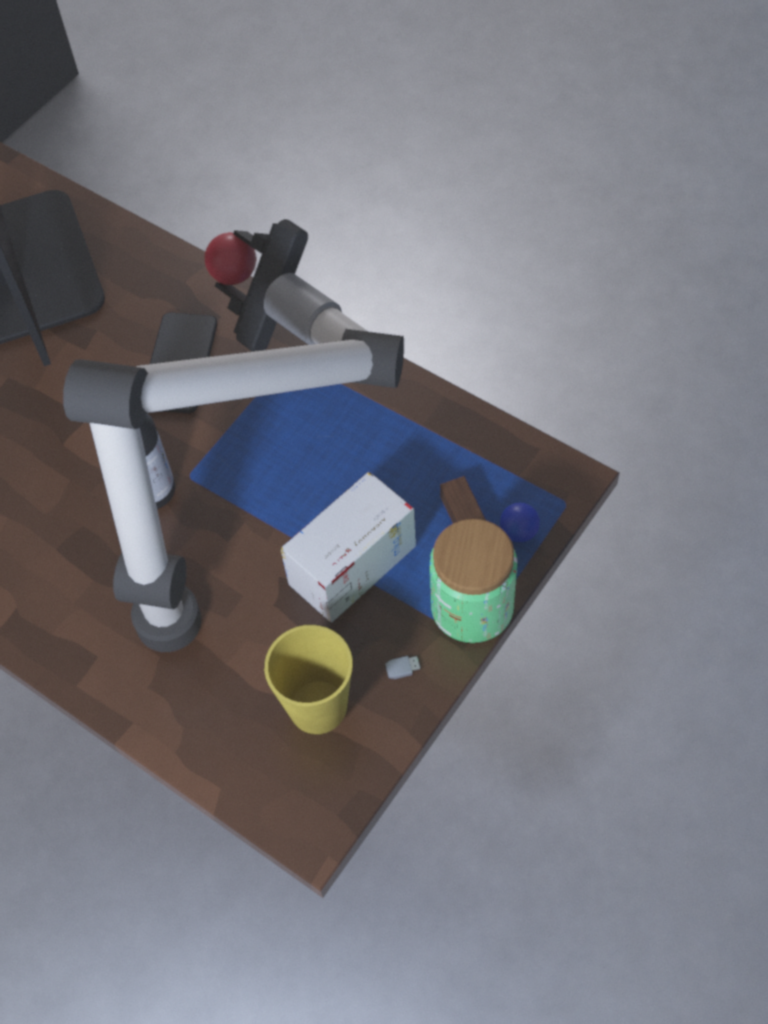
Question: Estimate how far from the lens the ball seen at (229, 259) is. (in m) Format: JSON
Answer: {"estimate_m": 1.42}

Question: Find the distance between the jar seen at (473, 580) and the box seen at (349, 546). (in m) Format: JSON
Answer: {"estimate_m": 0.14}

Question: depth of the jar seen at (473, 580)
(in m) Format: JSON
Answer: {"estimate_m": 1.29}

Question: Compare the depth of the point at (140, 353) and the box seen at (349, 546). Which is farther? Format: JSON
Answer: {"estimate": "point at (140, 353)"}

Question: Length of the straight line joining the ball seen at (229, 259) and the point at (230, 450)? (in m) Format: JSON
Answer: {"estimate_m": 0.23}

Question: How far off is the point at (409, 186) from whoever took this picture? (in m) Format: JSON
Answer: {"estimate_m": 2.59}

